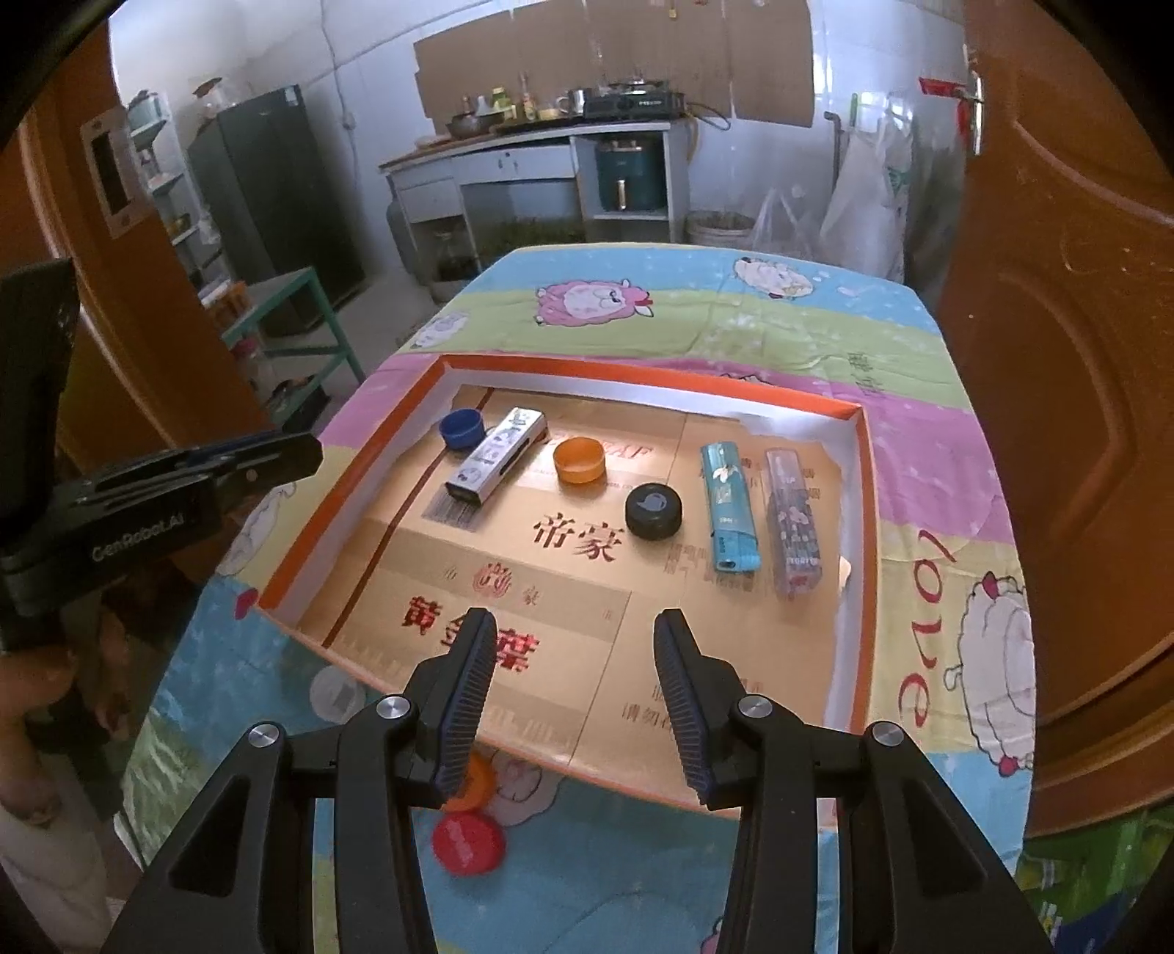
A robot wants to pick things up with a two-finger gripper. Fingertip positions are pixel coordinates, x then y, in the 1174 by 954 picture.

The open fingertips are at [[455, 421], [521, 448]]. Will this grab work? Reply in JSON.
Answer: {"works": false, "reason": "blocked"}

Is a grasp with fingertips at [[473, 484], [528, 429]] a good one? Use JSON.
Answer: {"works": false, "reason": "too_narrow"}

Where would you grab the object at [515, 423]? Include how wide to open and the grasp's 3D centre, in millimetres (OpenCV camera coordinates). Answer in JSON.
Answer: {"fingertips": [[467, 453], [522, 470]], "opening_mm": 44, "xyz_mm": [-53, -25, 276]}

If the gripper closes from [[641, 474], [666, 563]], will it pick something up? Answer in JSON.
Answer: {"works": true}

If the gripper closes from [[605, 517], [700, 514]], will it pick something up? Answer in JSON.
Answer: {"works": true}

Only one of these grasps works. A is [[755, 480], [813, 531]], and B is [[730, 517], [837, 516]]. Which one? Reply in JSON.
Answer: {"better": "B", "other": "finger_hits_object"}

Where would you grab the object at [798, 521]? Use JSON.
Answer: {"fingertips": [[747, 520], [823, 520]]}

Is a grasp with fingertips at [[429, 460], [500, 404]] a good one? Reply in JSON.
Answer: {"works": true}

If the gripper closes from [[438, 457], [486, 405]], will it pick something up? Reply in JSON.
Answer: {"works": true}

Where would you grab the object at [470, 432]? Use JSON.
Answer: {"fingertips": [[429, 445], [497, 413]]}

